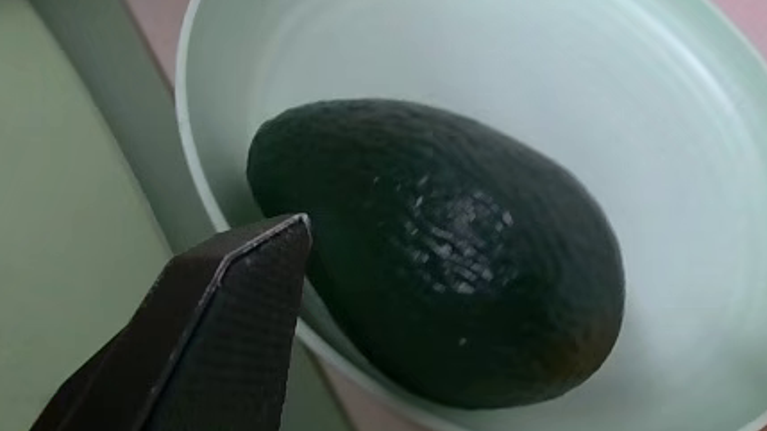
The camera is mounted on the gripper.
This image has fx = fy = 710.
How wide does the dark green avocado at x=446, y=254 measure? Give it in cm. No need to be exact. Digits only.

6

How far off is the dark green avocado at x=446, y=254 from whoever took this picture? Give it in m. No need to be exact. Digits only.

0.13

